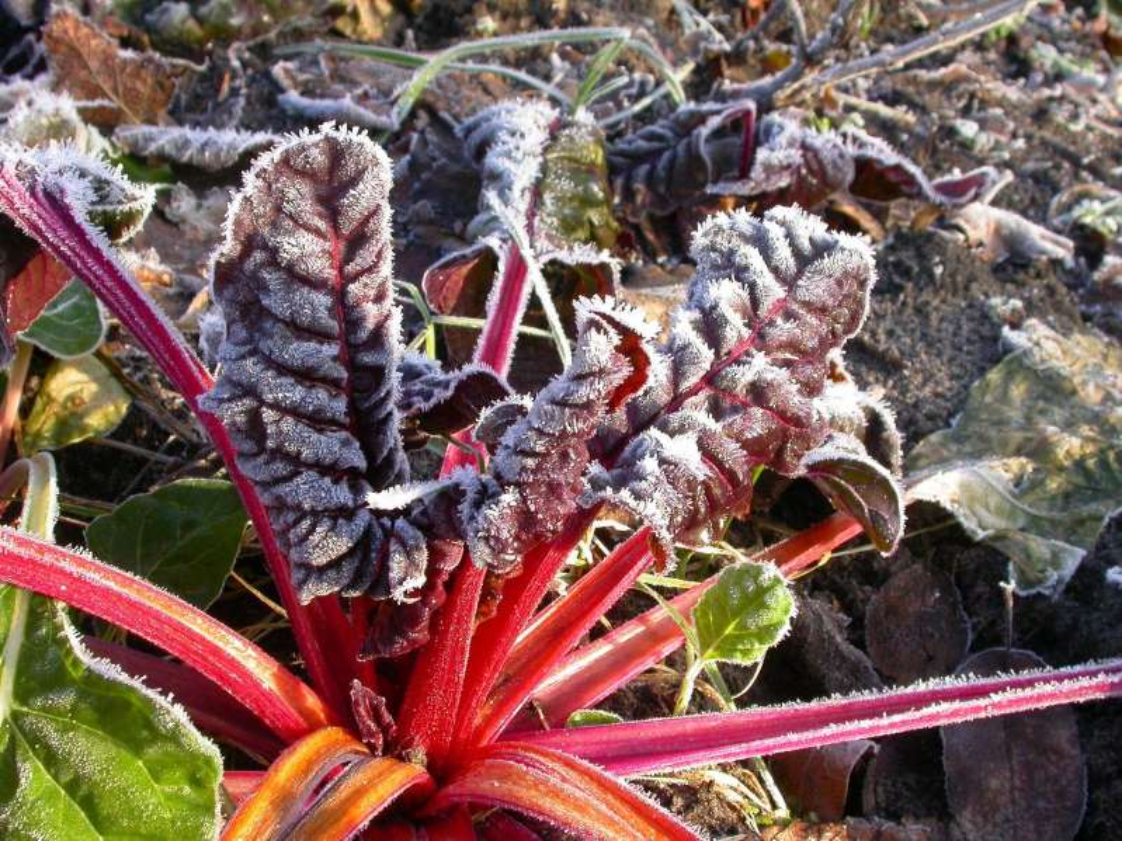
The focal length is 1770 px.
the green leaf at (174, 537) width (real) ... 3.8 cm
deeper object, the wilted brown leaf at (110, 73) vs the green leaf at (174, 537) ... the wilted brown leaf
